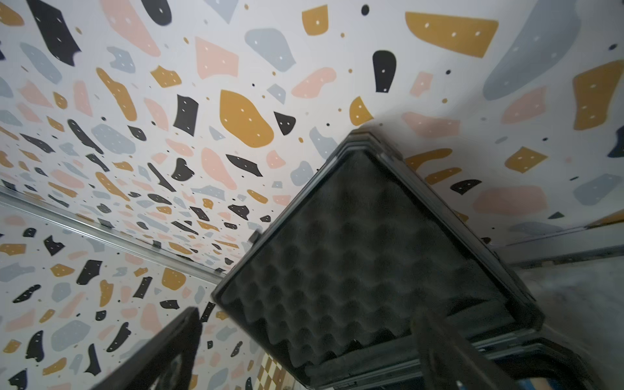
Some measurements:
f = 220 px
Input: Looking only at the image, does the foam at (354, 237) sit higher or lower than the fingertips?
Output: higher
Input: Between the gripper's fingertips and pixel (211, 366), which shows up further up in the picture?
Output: the gripper's fingertips
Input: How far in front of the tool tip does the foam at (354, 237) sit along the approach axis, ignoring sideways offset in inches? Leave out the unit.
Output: 4.6
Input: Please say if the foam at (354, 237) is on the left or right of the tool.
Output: right
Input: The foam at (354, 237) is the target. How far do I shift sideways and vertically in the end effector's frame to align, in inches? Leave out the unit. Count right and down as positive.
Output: [1.8, 1.9]
